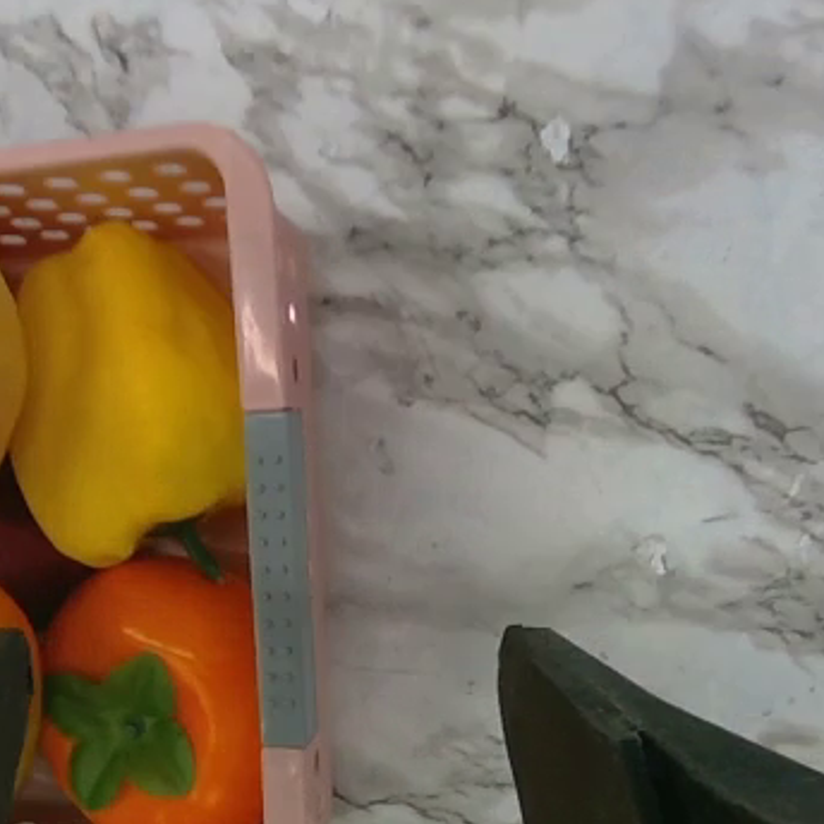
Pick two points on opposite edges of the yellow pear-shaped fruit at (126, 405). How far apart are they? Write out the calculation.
True size ≈ 9.0 cm
Endpoints: (126, 223), (126, 559)
Apparent size = 559 − 223 = 336 px
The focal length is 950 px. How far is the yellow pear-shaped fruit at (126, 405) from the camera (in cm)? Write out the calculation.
Depth = focal length × true size ÷ apparent size = 950 × 9.0 ÷ 336 = 25.4 cm
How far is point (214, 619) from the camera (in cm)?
25.5
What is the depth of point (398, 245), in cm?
28.2
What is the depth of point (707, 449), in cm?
26.6
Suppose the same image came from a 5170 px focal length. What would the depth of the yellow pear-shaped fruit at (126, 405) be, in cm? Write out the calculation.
Depth = focal length × true size ÷ apparent size = 5170 × 9.0 ÷ 336 = 138.5 cm
